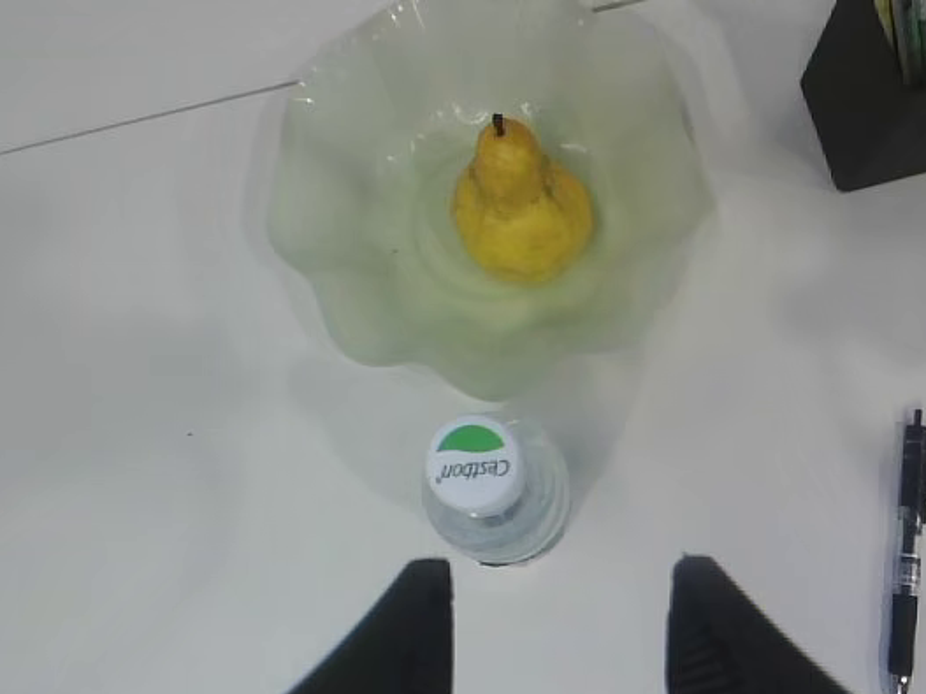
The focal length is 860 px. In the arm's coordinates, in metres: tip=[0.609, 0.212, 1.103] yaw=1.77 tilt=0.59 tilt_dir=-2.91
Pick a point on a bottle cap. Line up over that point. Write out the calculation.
Bottle cap: at (473, 466)
Where the gripper would land: (563, 599)
Error right in the image ≈ -0.028 m
Error up in the image ≈ 0.043 m
Image right, in the arm's axes = (cos(yaw), sin(yaw)) = (cos(1.77), sin(1.77)) = (-0.198, 0.980)
Image up, in the arm's axes = (-sin(yaw), cos(yaw)) = (-0.980, -0.198)
Move = error right * image right + error up * image up = -0.028 * (-0.198, 0.980) + 0.043 * (-0.980, -0.198) = (-0.037, -0.036) m
New position = tip + move = (0.609, 0.212) + (-0.037, -0.036) = (0.572, 0.176) m
Length of the move = sqrt((-0.037)^2 + (-0.036)^2) = 0.052 m
Lined up before moving (within 0.02 m)? 0.052 >= 0.02, so no
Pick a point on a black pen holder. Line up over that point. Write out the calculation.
Black pen holder: at (886, 130)
Where the gripper would land: (563, 599)
Error right in the image ≈ 0.155 m
Error up in the image ≈ 0.220 m
Image right, in the arm's axes = (cos(yaw), sin(yaw)) = (cos(1.77), sin(1.77)) = (-0.198, 0.980)
Image up, in the arm's axes = (-sin(yaw), cos(yaw)) = (-0.980, -0.198)
Move = error right * image right + error up * image up = 0.155 * (-0.198, 0.980) + 0.220 * (-0.980, -0.198) = (-0.246, 0.108) m
New position = tip + move = (0.609, 0.212) + (-0.246, 0.108) = (0.363, 0.320) m
Length of the move = sqrt((-0.246)^2 + 0.108^2) = 0.269 m
Lined up before moving (within 0.02 m)? 0.269 >= 0.02, so no
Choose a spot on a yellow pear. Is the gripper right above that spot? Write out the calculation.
Yellow pear: at (519, 206)
Where the gripper would land: (563, 599)
Error right in the image ≈ -0.020 m
Error up in the image ≈ 0.184 m
Image right, in the arm's axes = (cos(yaw), sin(yaw)) = (cos(1.77), sin(1.77)) = (-0.198, 0.980)
Image up, in the arm's axes = (-sin(yaw), cos(yaw)) = (-0.980, -0.198)
Move = error right * image right + error up * image up = -0.020 * (-0.198, 0.980) + 0.184 * (-0.980, -0.198) = (-0.176, -0.056) m
New position = tip + move = (0.609, 0.212) + (-0.176, -0.056) = (0.433, 0.156) m
Length of the move = sqrt((-0.176)^2 + (-0.056)^2) = 0.185 m
Lined up (within 0.02 m)? 0.185 >= 0.02, so no
